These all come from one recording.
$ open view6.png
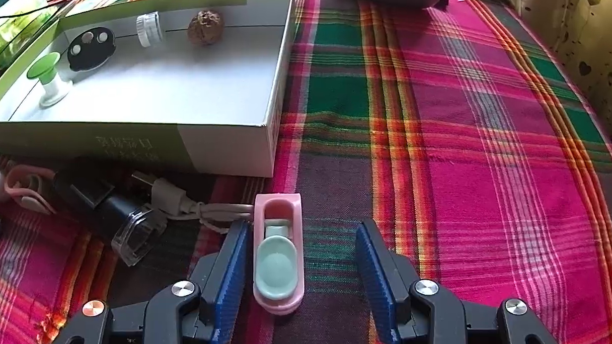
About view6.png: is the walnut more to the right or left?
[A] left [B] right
A

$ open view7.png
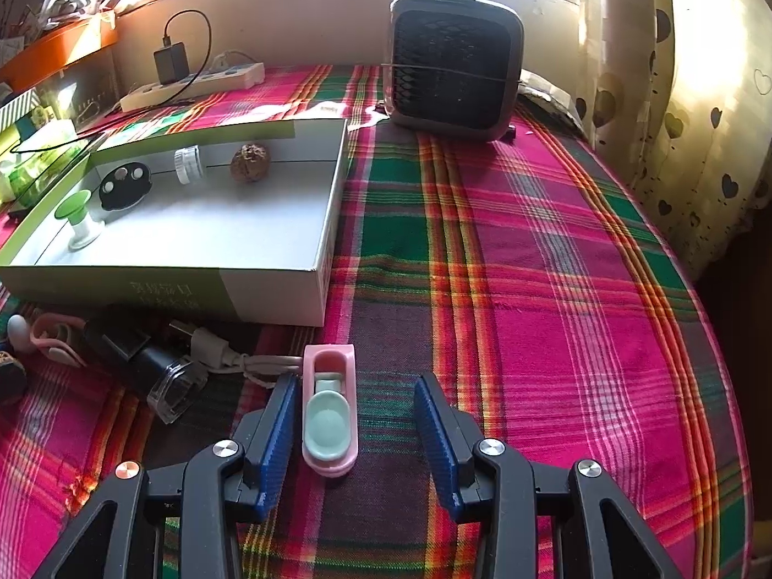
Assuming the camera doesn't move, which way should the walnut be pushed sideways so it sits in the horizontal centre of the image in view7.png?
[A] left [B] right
B

